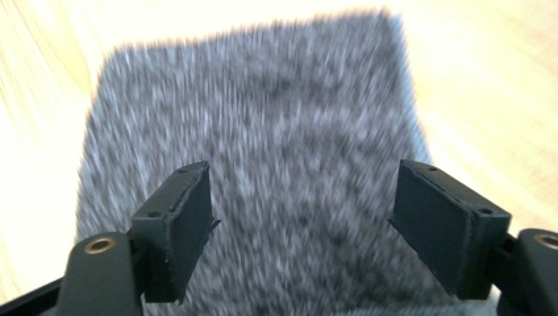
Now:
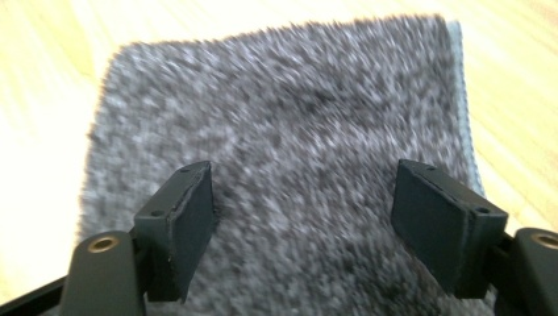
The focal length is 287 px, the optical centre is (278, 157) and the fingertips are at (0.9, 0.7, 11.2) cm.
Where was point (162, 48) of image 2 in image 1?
[148, 47]
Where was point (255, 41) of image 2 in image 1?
[227, 39]
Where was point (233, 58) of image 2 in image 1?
[208, 54]
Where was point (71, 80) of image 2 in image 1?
[68, 89]
